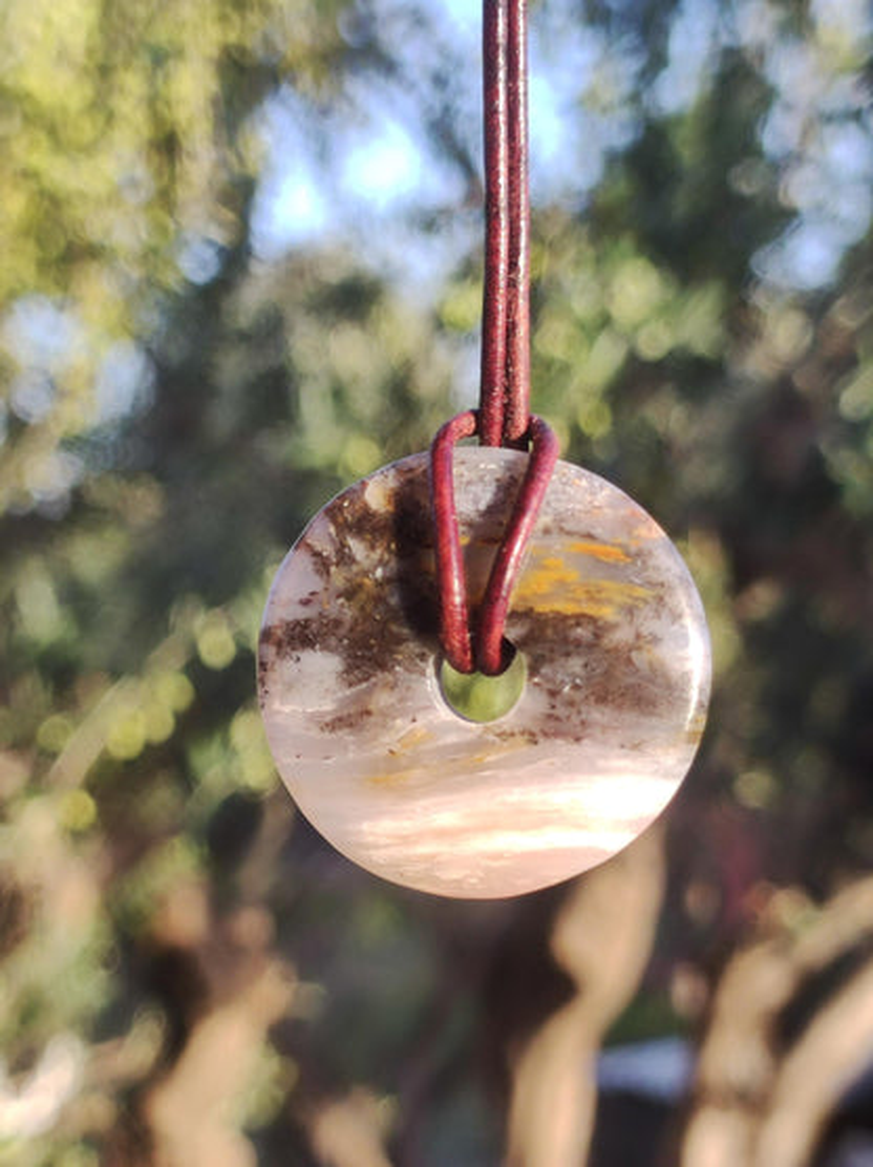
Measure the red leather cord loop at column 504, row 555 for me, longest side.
0.9 in

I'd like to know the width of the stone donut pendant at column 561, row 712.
1.6 in

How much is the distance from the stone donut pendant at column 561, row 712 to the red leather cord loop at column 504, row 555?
0.6 in

